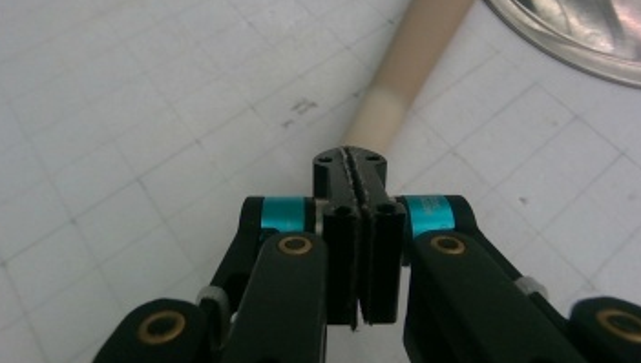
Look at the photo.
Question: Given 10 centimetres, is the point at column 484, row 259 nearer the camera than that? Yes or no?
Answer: Yes

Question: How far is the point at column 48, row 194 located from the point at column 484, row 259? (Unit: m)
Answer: The point at column 48, row 194 and the point at column 484, row 259 are 0.137 metres apart.

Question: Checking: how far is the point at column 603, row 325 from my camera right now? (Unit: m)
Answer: The z-distance from the camera to the point at column 603, row 325 is 0.055 metres.

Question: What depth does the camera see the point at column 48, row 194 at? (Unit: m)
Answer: The distance from the camera to the point at column 48, row 194 is 0.131 metres.

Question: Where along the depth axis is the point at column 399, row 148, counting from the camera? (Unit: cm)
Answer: The estimated depth of the point at column 399, row 148 from the camera is 14.3 centimetres.

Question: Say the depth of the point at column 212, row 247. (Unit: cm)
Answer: From the viewpoint of this photo, the point at column 212, row 247 is 12.7 centimetres away.

